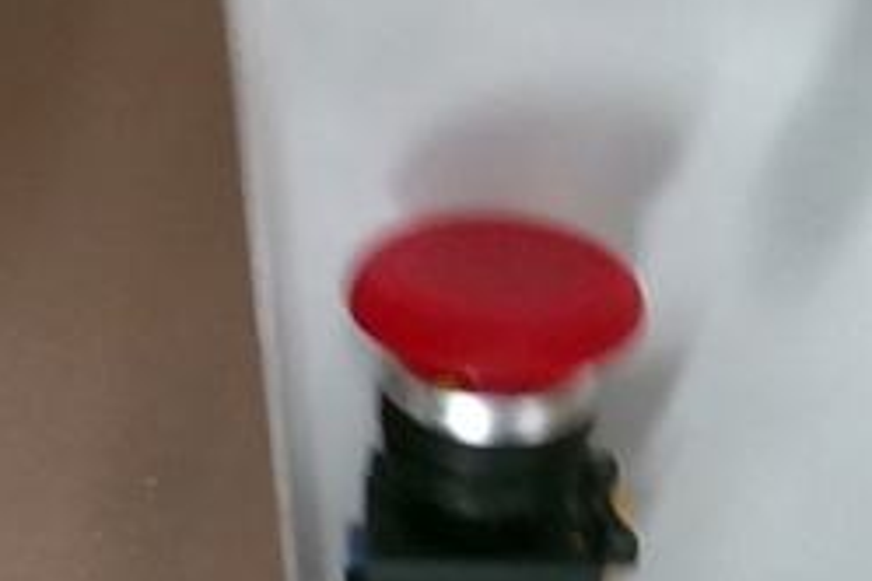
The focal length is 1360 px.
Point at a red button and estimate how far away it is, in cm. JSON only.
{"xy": [492, 302], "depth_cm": 18.3}
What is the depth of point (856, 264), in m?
0.21
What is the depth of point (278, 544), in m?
0.39
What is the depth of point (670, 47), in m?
0.19
